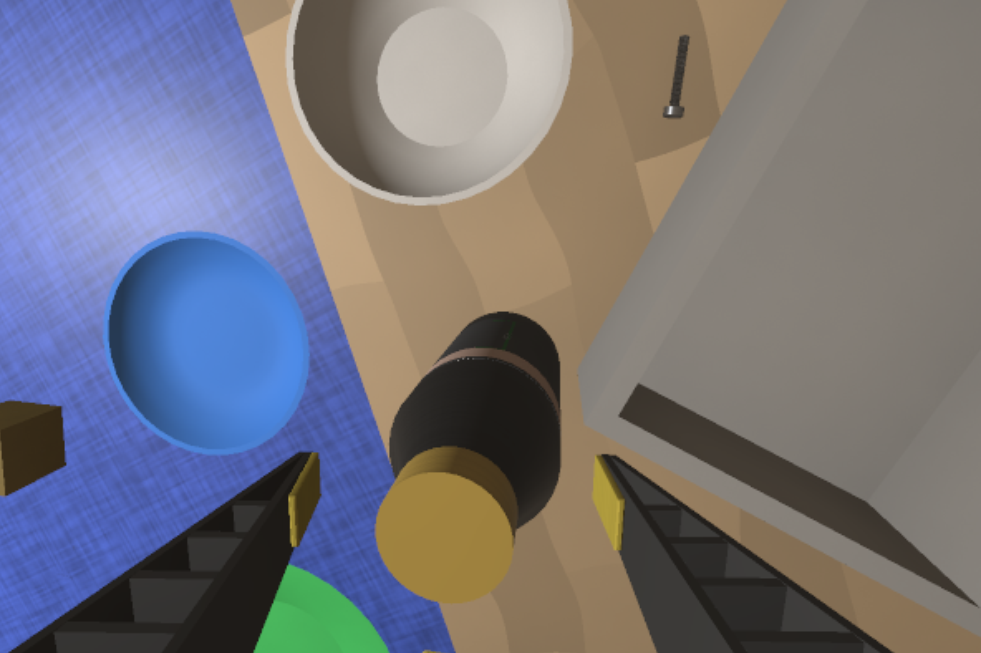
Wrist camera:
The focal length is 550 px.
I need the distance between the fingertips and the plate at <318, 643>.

21 centimeters

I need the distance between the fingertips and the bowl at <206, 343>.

18 centimeters

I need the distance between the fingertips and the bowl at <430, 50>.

17 centimeters

